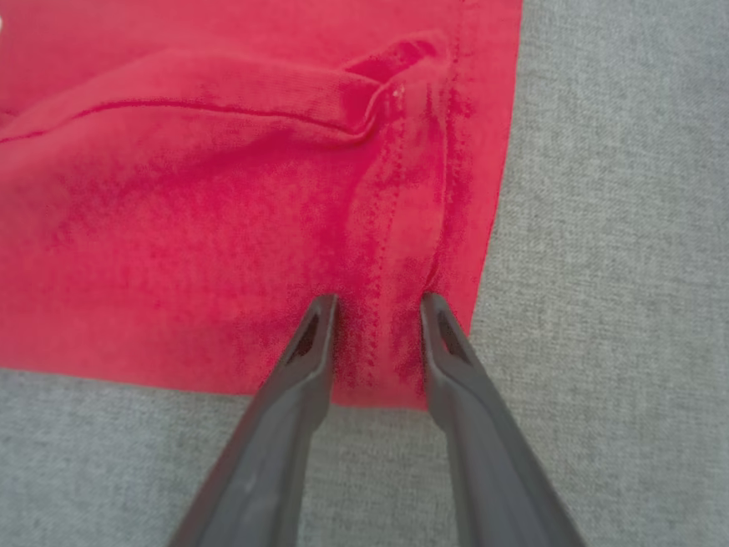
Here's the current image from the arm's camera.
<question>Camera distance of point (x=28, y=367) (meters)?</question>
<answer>0.102m.</answer>
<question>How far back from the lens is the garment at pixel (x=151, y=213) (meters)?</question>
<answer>0.103m.</answer>
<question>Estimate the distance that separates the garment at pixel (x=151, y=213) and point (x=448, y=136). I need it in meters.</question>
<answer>0.078m.</answer>
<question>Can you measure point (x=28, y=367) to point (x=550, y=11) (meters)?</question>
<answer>0.178m.</answer>
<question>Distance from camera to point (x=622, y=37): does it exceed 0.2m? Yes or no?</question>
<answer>No.</answer>
